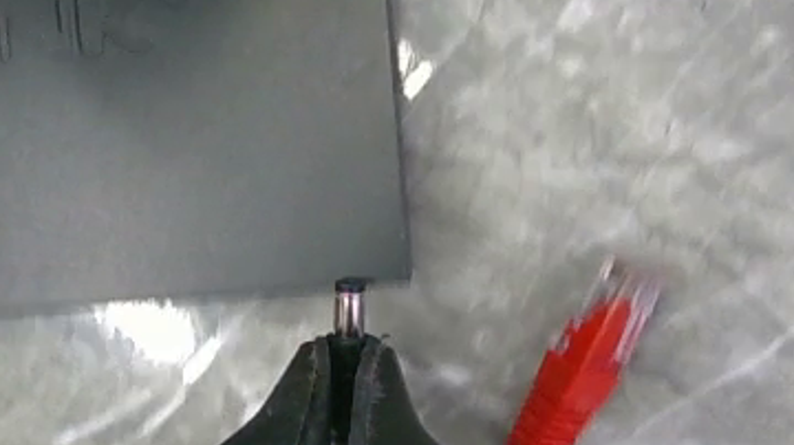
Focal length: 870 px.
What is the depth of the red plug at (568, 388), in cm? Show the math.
Real span ≈ 1.3 cm
Edge pixels: (539, 374), (600, 404)
Span in the image = √((600 − 539)² + (404 − 374)²) = 68 px
Distance from the camera = focal length × real span / span in the image = 870 × 1.3 / 68 = 16.6 cm
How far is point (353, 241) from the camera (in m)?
0.145
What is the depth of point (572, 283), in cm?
17.2
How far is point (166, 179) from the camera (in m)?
0.143
